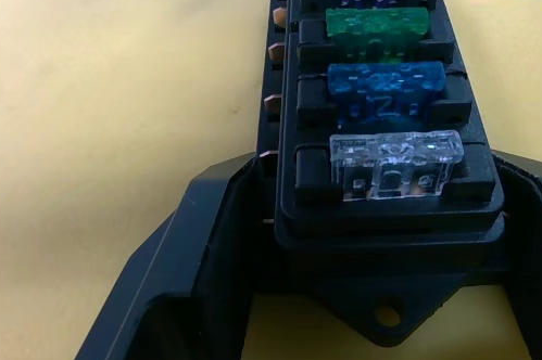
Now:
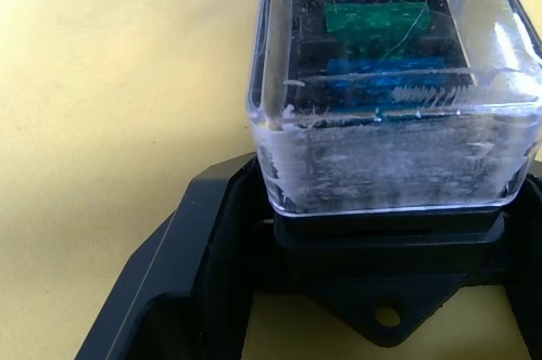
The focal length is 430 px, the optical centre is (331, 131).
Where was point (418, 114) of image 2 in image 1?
moved
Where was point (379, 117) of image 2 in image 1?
moved
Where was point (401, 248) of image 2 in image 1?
on the gripper
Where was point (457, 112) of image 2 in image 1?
moved
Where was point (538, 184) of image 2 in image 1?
on the gripper
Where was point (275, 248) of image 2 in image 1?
on the gripper
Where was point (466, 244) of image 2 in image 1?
on the gripper
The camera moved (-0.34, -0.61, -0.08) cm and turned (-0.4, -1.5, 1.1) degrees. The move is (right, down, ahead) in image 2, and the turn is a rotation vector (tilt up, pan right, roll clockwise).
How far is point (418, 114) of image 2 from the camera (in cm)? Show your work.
Match in image 1: it moved, so can't triangulate
Estimated depth ≈ 5.8 cm
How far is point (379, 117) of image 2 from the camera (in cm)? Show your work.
Match in image 1: it moved, so can't triangulate
Estimated depth ≈ 5.8 cm
